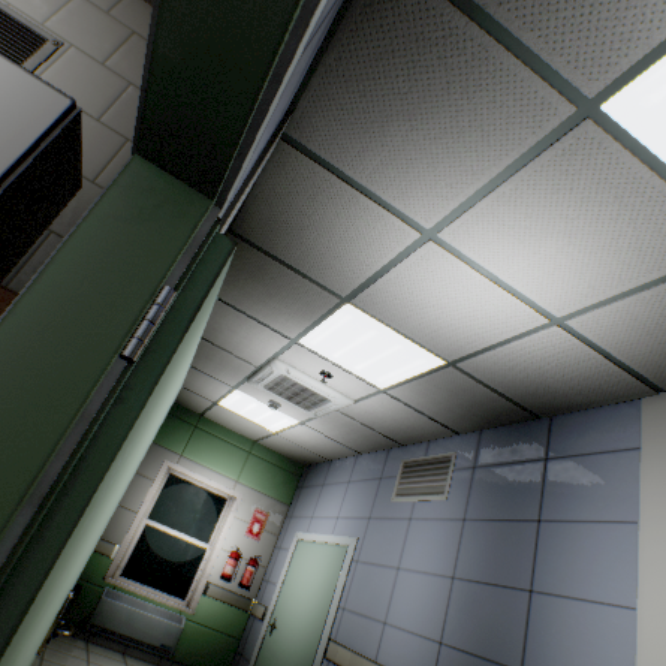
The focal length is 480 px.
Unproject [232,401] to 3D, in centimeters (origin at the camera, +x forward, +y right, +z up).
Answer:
(657, -140, -95)

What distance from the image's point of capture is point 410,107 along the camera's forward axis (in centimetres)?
212

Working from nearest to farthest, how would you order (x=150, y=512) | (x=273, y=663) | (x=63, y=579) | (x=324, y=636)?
(x=63, y=579) < (x=324, y=636) < (x=273, y=663) < (x=150, y=512)

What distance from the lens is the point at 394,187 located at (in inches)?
99.3

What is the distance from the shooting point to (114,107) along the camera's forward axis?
186 cm

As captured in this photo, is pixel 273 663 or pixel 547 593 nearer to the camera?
pixel 547 593

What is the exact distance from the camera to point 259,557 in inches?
294

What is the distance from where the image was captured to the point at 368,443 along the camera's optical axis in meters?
6.12

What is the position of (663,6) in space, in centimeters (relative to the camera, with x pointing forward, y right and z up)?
(156, 105, 104)

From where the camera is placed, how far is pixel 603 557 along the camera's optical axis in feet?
10.0

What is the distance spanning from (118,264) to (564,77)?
1758mm

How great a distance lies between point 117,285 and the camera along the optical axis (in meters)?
0.97

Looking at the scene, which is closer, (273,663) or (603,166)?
(603,166)

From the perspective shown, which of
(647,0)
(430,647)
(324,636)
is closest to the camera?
(647,0)

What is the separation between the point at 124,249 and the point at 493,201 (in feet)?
6.30

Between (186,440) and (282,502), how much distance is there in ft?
6.16

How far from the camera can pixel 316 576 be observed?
19.6ft

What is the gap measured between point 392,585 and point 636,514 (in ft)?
8.13

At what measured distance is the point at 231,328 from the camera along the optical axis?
4613 mm

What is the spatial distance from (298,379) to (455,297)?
2.30m

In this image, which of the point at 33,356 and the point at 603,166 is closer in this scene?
the point at 33,356

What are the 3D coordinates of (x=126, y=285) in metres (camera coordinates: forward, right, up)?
(0.98, -0.43, 0.10)

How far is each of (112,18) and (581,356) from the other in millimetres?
3200
